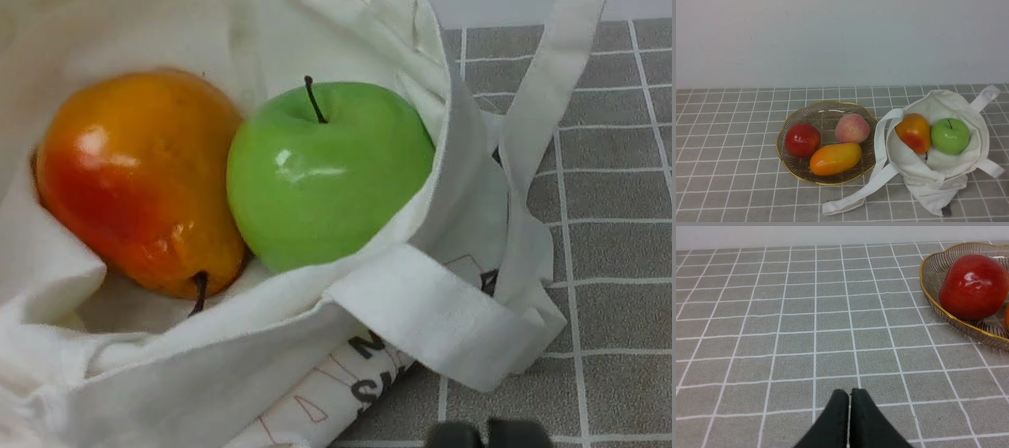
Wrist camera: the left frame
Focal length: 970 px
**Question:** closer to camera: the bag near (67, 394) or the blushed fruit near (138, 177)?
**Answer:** The bag is nearer the lens.

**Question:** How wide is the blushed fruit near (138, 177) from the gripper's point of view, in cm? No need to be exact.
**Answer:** It measures about 9 cm.

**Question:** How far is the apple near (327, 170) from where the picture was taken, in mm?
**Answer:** It's about 325 mm away.

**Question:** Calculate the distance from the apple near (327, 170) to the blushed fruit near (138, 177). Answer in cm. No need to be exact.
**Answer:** The distance is about 7 cm.

